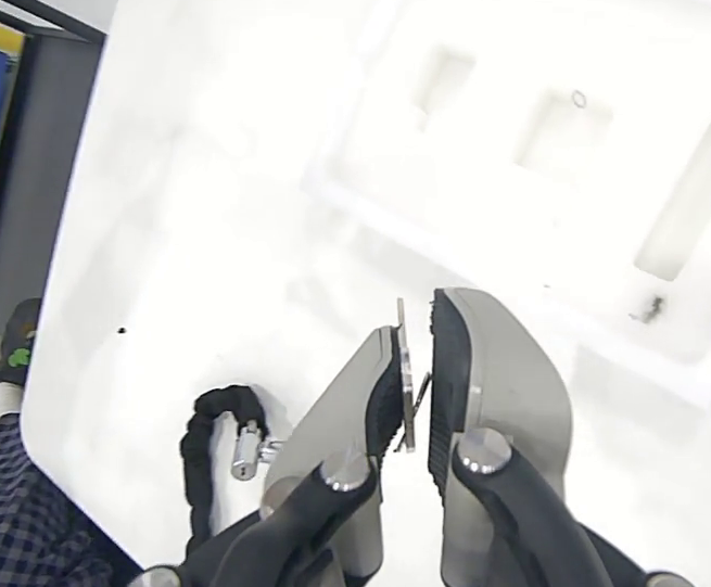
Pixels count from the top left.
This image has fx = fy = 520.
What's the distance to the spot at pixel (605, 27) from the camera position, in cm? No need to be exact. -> around 28 centimetres
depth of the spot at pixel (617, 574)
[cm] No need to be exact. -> around 7 centimetres
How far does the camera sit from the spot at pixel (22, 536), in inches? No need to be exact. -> around 23 inches
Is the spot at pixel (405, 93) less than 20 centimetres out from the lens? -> no
